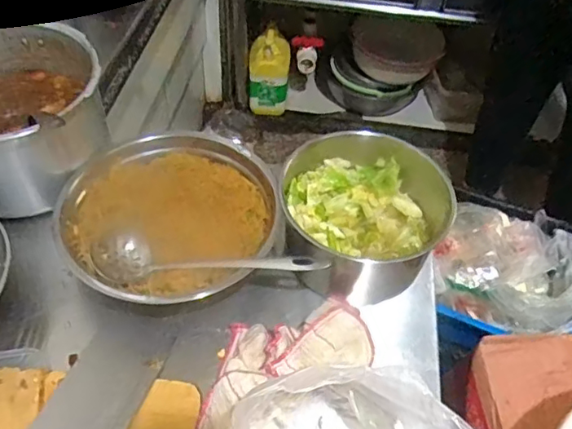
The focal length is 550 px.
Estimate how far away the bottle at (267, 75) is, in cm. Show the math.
Edges: (271, 23), (271, 115)
Actual size ≈ 31.9 cm
Size in the image = 115 - 23 = 92 px
Depth = focal length × actual size / size in the image = 550 × 31.9 / 92 = 190.7 cm
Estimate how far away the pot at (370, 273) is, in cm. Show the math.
Edges: (281, 206), (457, 206)
Actual size ≈ 21.1 cm
Size in the image = 457 - 281 = 176 px
Depth = focal length × actual size / size in the image = 550 × 21.1 / 176 = 65.9 cm
